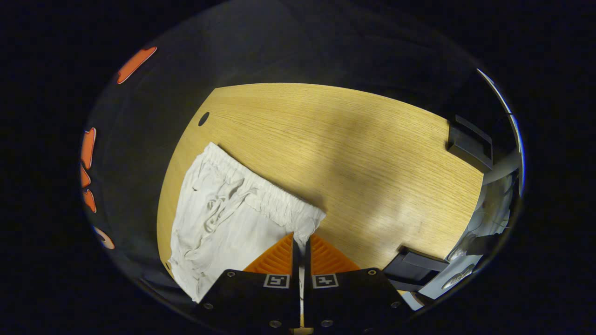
Estimate the distance that separates point (212,163) and the elastic waist seen at (270,196). [mm] Answer in a sentence.

My estimate is 154 mm.

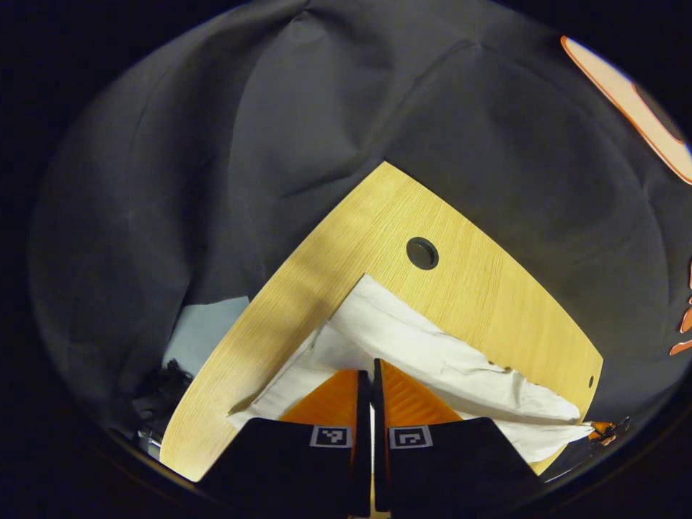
Estimate the distance that separates the trousers seen at (414,346) and the wooden table seen at (486,288). [mm] Answer in a sentence.

My estimate is 178 mm.

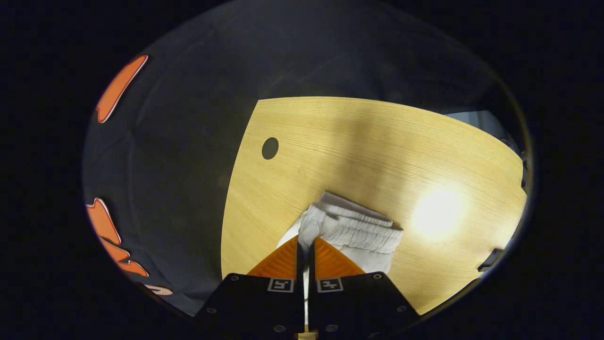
Estimate the distance that separates point (217,215) and the table seen at (377,141). [mm] Answer in a sentence.

My estimate is 442 mm.

